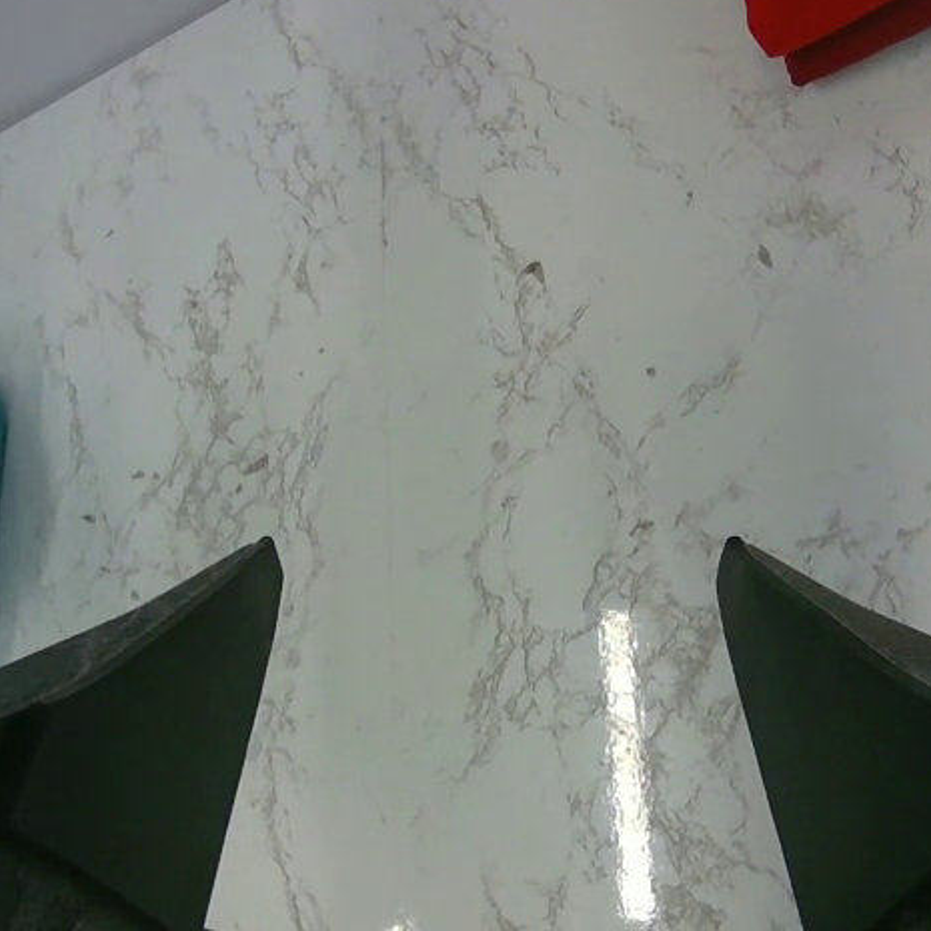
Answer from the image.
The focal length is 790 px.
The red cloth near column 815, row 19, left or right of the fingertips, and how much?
144 mm right to line up with the red cloth near column 815, row 19.
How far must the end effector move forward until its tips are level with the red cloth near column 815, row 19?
I'd say 294 mm.
